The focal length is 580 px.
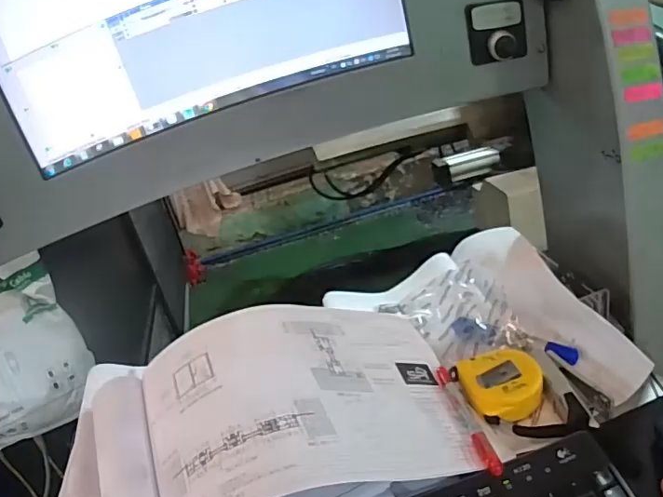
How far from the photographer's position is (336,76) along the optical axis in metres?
0.492

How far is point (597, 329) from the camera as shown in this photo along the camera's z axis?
466 millimetres

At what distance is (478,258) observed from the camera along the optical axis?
0.636 meters

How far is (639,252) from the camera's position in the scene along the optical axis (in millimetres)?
496

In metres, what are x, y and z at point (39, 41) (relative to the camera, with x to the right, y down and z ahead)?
(-0.322, -0.251, 0.565)

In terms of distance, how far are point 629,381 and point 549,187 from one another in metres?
0.279

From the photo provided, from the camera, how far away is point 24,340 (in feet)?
2.270

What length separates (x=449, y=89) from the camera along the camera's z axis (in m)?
0.515

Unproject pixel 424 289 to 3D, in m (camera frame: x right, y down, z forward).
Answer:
(0.105, 0.045, 0.648)

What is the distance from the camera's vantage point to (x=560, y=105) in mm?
549

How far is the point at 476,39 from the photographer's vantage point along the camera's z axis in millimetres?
495

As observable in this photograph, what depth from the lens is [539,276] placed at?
0.535 m

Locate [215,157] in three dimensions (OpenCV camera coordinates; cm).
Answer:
(-10.0, -8.2, 49.7)
